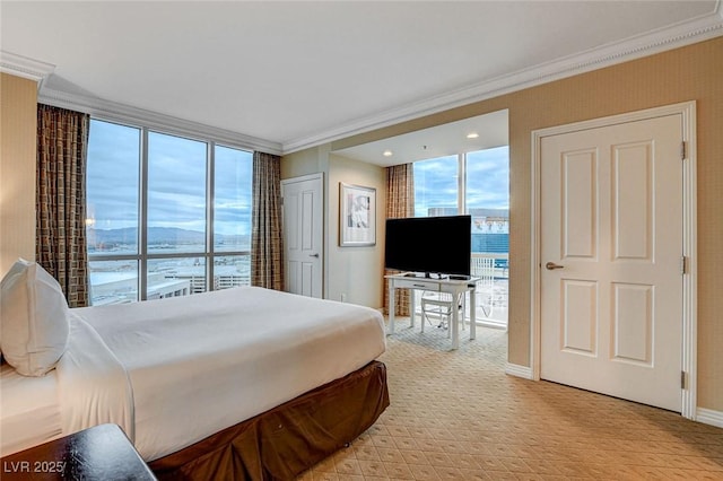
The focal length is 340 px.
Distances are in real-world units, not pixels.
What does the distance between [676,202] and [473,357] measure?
2183mm

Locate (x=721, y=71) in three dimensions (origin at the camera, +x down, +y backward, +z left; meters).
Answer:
(-1.11, -2.22, -2.36)

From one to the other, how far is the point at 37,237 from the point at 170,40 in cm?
231

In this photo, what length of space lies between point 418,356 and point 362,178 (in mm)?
2855

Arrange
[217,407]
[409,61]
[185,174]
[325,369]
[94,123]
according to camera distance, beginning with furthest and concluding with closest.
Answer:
1. [185,174]
2. [94,123]
3. [409,61]
4. [325,369]
5. [217,407]

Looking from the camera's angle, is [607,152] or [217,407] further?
[607,152]

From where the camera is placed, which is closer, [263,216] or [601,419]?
[601,419]

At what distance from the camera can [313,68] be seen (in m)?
2.90

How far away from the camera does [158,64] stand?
283 centimetres

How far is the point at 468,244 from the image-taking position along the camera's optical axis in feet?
12.6

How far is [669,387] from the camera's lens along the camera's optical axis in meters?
2.39

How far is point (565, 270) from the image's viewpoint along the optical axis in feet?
9.29

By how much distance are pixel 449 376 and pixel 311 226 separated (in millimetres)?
2879

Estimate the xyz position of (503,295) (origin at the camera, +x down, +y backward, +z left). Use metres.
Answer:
(0.77, -4.77, -2.00)

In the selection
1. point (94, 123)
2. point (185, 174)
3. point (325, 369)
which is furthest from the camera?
point (185, 174)

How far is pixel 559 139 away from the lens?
284 cm

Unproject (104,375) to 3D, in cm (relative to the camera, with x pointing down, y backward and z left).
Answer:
(50, -126, 95)

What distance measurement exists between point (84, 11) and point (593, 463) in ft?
13.4

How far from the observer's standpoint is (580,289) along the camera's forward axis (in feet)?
9.07

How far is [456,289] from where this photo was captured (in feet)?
12.5

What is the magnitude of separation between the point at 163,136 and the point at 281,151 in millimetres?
1700

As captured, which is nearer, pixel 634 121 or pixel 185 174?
pixel 634 121

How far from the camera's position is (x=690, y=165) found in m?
2.31
